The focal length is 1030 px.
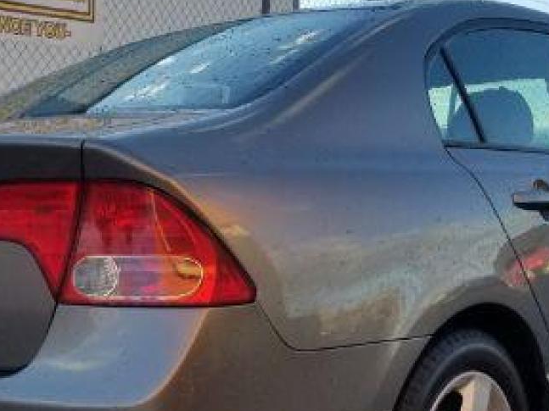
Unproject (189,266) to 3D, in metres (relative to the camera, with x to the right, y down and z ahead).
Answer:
(-0.16, 0.12, 1.95)

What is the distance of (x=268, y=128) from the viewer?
88.0 inches

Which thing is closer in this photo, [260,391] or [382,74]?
[260,391]

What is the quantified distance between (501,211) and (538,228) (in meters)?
0.19

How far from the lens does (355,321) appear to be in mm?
2170

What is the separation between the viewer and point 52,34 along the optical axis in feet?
22.6

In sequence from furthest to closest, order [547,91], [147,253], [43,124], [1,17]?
[1,17], [547,91], [43,124], [147,253]

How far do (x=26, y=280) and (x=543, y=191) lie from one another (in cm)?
152

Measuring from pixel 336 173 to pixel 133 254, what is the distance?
543 millimetres

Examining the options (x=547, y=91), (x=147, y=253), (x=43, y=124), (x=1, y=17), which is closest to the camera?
(x=147, y=253)

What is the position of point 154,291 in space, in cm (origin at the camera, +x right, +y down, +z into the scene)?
(-23, 16, 194)

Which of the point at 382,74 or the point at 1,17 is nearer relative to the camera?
the point at 382,74

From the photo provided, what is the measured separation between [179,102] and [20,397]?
0.89 metres

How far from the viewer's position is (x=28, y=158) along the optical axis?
2038 millimetres

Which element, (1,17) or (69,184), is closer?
(69,184)

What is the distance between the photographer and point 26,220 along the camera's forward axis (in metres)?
2.03

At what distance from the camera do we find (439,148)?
2620 mm

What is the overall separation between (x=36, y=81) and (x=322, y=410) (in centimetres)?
179

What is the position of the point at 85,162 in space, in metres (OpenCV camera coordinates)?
(-0.37, -0.08, 1.99)

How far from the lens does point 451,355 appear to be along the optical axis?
242 cm

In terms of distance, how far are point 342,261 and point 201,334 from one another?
0.40m

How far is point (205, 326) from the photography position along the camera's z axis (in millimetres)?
1917

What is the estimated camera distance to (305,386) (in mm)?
2074
